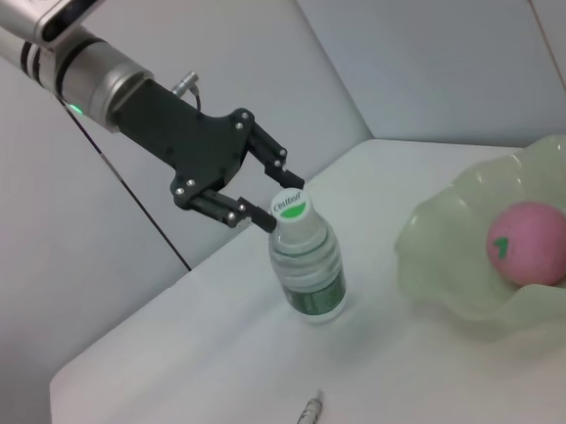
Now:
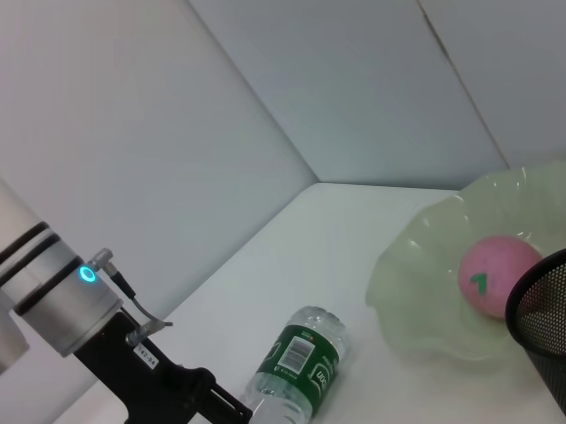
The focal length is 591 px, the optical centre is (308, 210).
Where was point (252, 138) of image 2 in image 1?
[311, 85]
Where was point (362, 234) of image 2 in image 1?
[408, 190]
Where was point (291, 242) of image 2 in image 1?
[335, 191]
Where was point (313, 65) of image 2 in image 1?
[385, 13]
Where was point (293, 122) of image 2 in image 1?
[354, 74]
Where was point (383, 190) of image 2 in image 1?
[435, 151]
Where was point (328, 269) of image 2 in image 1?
[369, 219]
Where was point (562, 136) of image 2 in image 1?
out of view
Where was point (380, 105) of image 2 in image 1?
[447, 60]
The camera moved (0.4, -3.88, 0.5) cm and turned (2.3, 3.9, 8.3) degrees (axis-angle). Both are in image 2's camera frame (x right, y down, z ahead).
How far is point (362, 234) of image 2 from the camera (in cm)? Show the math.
Match in image 1: (408, 190)
Lens distortion: small
Without the rotation = (408, 190) rotated by (-2.3, -3.9, -8.3) degrees = (365, 203)
Parallax in y = 203 - 234 = -31 px
Pixels from centre = 203 - 210 = -7 px
Depth = (focal length * move down - pixels from centre * move ahead) / parallax = (591 * (-3.88) - (-7) * 0.5) / (-31) = (-2293.08 - (-3.5)) / (-31) = -2289.58 / (-31) = 73.9 cm
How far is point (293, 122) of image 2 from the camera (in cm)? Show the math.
Match in image 1: (354, 74)
Lens distortion: small
Without the rotation = (354, 74) rotated by (-2.3, -3.9, -8.3) degrees = (295, 97)
Parallax in y = 97 - 122 = -25 px
Pixels from centre = 97 - 210 = -113 px
Depth = (focal length * move down - pixels from centre * move ahead) / parallax = (591 * (-3.88) - (-113) * 0.5) / (-25) = (-2293.08 - (-56.5)) / (-25) = -2236.58 / (-25) = 89.5 cm
